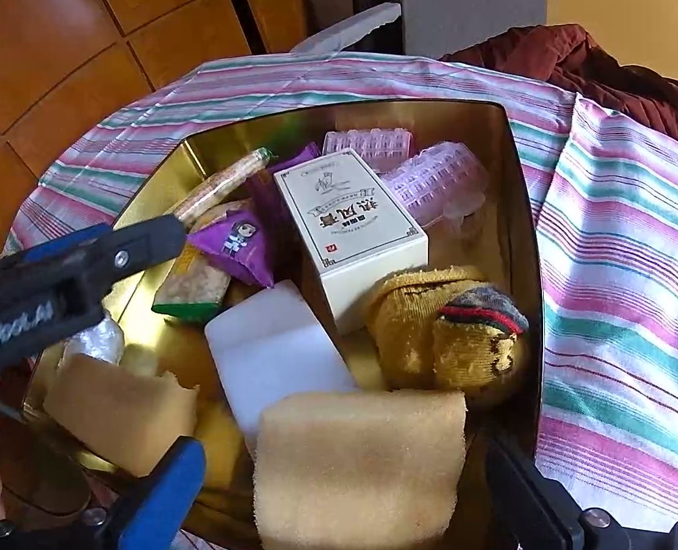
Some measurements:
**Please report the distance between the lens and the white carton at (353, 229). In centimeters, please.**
Depth: 17.0 cm.

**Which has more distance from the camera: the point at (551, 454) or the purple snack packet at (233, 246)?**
The purple snack packet at (233, 246), it's more distant.

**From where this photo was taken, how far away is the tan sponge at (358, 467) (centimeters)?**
Approximately 9.9 cm.

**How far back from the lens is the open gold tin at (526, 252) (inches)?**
Roughly 6.0 in from the viewpoint.

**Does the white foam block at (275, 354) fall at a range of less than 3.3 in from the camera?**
No

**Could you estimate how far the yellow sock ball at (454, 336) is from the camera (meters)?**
Roughly 0.126 m from the viewpoint.

